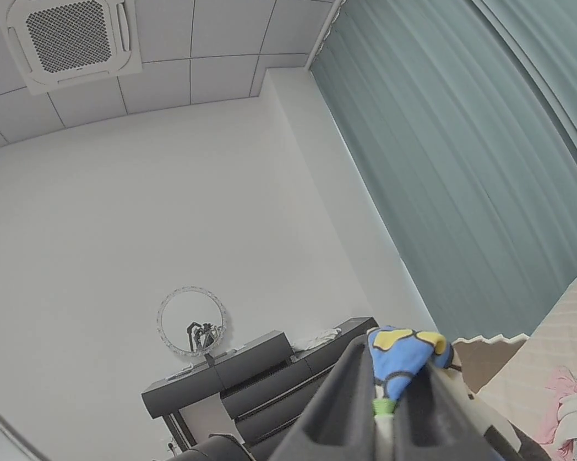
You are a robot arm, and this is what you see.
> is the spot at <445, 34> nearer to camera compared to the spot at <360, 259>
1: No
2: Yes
2
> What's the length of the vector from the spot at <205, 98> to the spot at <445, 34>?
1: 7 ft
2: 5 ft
1
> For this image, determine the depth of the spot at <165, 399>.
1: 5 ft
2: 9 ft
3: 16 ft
1
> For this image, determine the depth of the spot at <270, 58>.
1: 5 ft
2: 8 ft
2
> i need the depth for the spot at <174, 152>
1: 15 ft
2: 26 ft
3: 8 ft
3
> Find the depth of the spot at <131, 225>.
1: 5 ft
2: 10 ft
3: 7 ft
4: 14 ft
3
